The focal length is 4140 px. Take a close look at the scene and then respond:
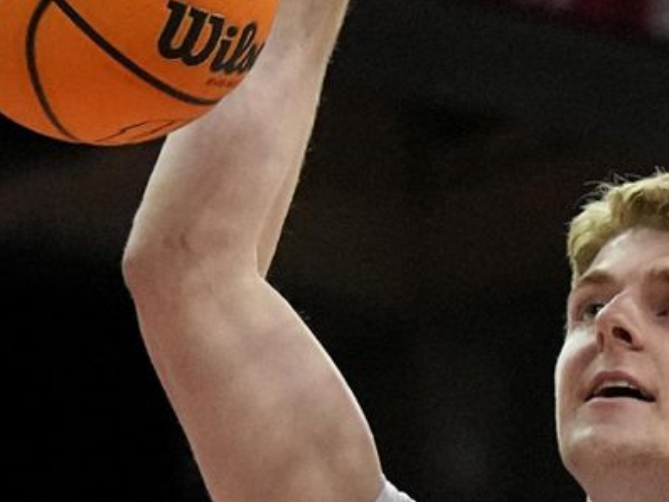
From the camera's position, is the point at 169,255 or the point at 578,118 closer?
the point at 169,255

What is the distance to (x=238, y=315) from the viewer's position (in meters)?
5.64

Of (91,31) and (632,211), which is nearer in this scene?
(91,31)

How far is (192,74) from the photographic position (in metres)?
4.69

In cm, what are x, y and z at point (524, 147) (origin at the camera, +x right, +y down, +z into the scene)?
(86, -47, 1879)

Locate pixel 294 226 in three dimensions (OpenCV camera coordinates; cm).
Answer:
(-18, -11, 1826)

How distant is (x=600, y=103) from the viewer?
1682cm

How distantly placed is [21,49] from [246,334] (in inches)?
41.8

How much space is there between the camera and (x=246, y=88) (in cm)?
575

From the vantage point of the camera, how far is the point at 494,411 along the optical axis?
18397mm

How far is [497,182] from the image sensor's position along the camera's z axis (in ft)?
62.3

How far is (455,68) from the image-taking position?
1626 centimetres

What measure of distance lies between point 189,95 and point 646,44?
12.0 metres

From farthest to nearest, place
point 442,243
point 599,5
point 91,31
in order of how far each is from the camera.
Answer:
point 442,243 > point 599,5 > point 91,31

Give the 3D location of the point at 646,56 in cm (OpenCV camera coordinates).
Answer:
(125, -78, 1658)

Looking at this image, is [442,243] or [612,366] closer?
[612,366]

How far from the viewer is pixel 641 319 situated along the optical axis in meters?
5.72

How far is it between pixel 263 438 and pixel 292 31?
0.61 m

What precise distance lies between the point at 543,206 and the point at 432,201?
55 centimetres

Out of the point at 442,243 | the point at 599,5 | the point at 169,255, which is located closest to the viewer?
the point at 169,255

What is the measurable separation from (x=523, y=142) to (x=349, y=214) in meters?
0.88

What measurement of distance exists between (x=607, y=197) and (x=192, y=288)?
83 centimetres

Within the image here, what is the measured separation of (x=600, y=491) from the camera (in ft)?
18.6
